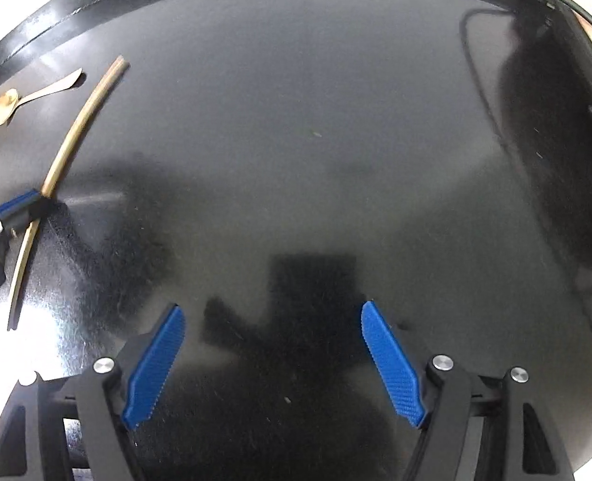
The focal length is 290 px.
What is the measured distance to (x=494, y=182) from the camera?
138mm

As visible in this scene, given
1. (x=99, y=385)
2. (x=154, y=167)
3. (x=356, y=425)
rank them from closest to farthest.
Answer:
(x=99, y=385) < (x=356, y=425) < (x=154, y=167)

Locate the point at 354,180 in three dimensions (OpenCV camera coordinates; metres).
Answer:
(0.029, -0.030, 0.141)

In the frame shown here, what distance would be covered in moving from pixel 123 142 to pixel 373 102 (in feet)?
0.509

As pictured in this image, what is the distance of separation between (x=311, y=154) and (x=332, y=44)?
0.286 ft

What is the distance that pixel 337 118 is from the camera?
147 mm

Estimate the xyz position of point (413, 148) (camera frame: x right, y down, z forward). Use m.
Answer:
(0.065, -0.049, 0.142)

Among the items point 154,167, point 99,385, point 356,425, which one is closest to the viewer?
point 99,385

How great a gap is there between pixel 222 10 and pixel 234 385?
0.847ft

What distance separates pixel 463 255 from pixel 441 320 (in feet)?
0.115

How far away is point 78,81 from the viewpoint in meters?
0.169

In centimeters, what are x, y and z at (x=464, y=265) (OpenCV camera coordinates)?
(8.8, 1.3, 13.2)

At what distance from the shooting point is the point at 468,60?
0.152 m

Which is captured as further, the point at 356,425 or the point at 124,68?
the point at 124,68

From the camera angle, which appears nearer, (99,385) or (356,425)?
(99,385)

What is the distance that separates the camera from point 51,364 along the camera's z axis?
0.125m

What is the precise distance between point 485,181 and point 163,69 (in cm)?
22.0

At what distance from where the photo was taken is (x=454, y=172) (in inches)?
5.49

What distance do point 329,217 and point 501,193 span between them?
107 millimetres

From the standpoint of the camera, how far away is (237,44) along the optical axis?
0.160 meters

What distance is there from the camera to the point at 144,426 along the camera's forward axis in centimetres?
12.0

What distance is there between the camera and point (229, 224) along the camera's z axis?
5.53 inches

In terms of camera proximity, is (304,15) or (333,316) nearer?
(333,316)
